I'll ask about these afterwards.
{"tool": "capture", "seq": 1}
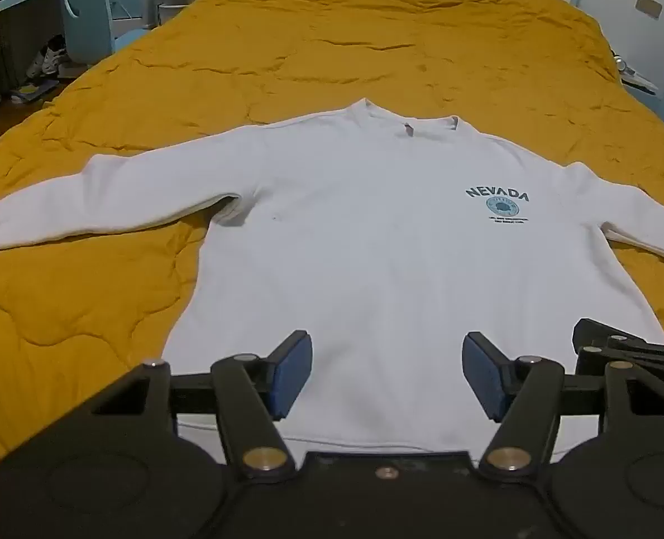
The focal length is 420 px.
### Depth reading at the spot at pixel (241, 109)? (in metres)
0.609 m.

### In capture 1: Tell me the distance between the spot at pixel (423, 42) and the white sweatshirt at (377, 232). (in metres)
0.910 m.

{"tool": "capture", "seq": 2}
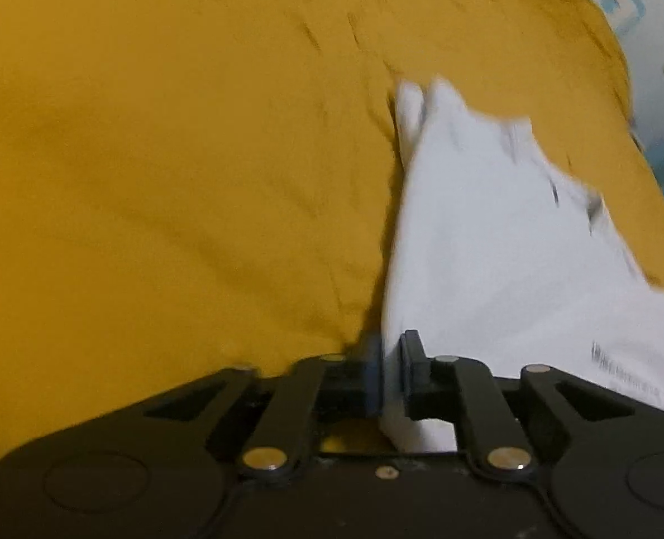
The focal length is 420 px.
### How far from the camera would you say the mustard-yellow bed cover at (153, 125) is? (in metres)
0.182 m.

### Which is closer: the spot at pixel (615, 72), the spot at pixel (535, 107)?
The spot at pixel (535, 107).

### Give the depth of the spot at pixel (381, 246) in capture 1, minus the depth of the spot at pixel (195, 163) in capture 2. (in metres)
0.233 m.

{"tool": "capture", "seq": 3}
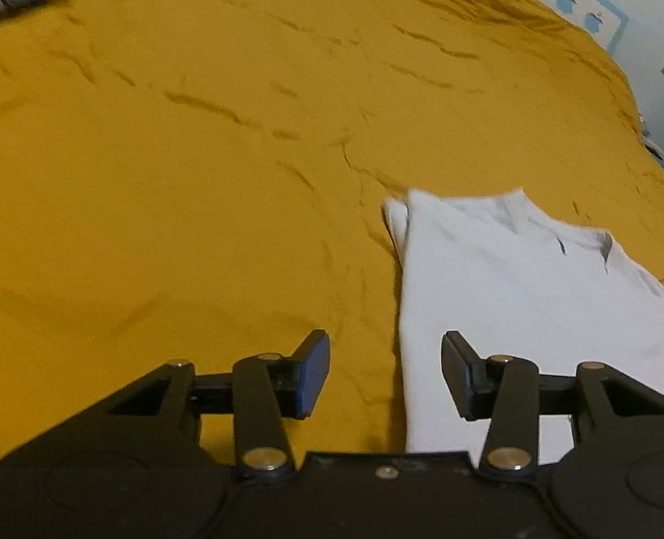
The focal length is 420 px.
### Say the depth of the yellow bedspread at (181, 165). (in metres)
0.297 m.

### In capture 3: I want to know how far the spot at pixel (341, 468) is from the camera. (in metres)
0.065 m.

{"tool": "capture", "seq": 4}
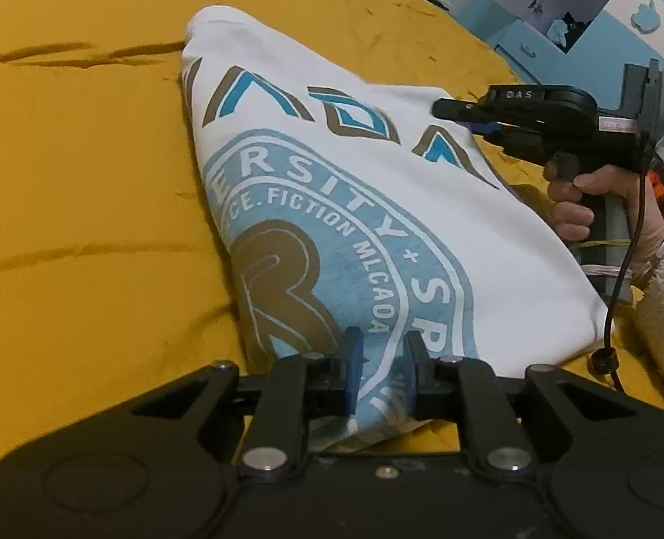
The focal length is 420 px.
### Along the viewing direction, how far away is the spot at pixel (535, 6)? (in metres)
1.686 m.

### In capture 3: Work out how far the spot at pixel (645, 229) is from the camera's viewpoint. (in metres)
0.564 m.

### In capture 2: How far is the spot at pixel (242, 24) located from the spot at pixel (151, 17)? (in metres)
0.071 m.

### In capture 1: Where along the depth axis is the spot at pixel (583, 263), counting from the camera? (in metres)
0.428 m.

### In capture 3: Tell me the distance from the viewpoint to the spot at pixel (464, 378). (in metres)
0.103 m.

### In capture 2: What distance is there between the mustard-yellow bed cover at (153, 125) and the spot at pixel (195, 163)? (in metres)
0.031 m.

